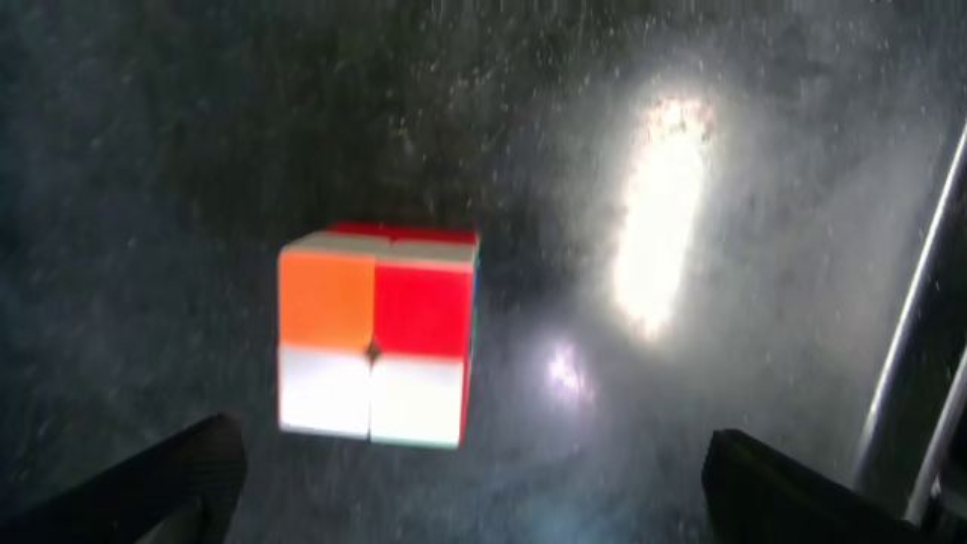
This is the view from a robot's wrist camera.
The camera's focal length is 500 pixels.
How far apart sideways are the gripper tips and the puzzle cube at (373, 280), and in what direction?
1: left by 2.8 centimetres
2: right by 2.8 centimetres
1
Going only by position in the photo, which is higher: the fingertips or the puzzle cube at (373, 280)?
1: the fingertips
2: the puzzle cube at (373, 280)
2
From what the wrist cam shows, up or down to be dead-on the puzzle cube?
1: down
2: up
2
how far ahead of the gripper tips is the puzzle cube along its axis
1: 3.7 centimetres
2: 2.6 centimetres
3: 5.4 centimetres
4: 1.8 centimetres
1
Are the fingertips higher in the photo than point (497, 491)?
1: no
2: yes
2
